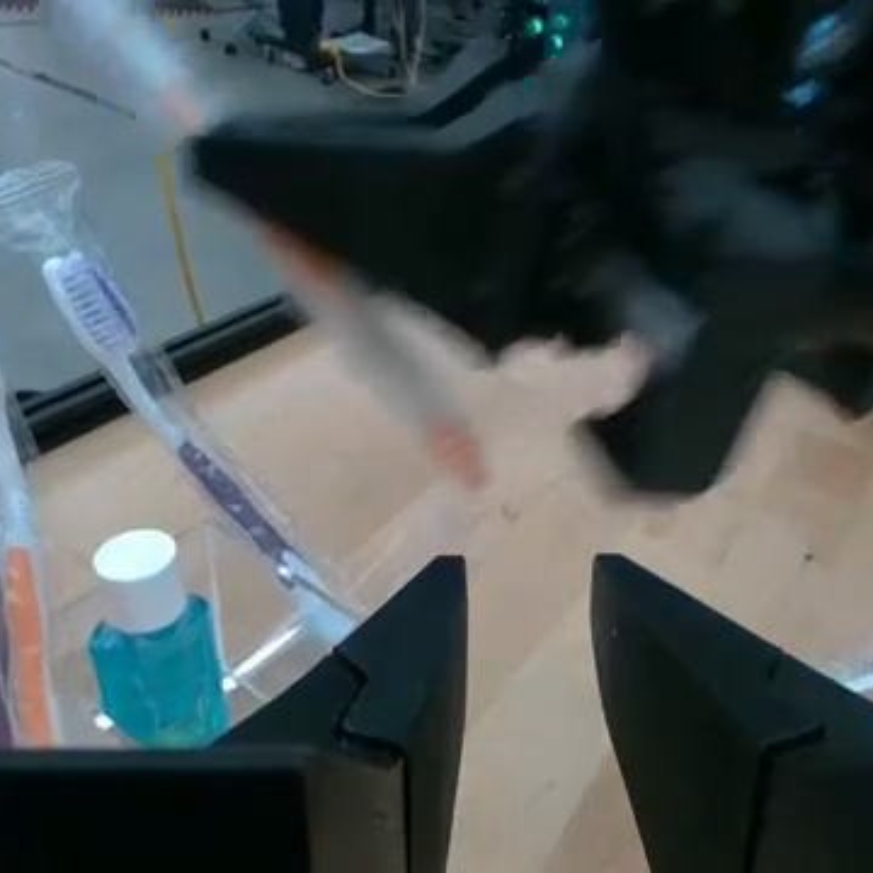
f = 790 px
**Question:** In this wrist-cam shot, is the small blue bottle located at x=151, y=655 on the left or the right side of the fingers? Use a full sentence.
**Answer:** To reach the small blue bottle located at x=151, y=655, the hand has to go left.

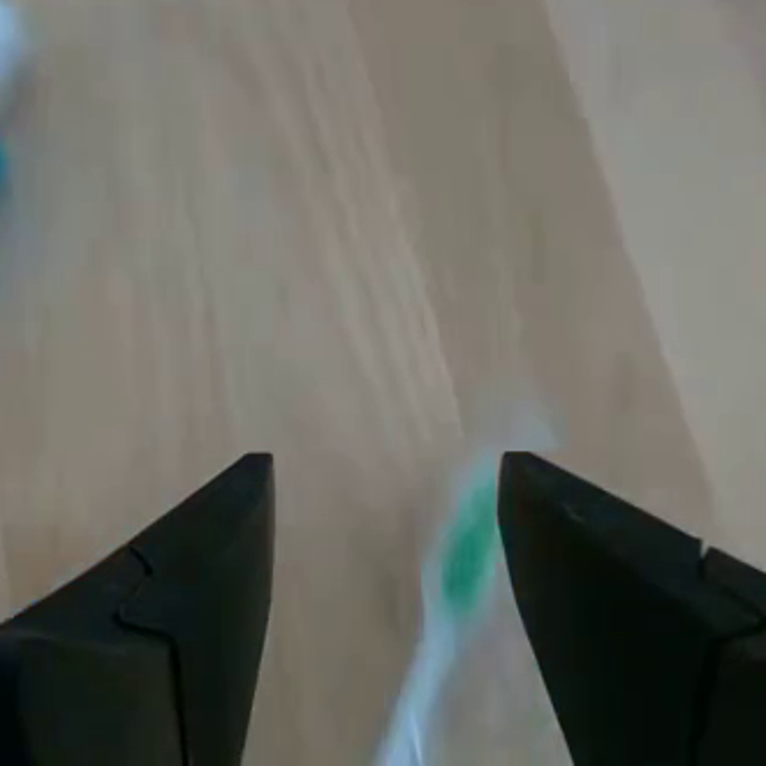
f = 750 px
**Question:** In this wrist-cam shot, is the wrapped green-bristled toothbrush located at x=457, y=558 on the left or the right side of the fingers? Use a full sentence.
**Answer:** To reach the wrapped green-bristled toothbrush located at x=457, y=558, the hand has to go right.

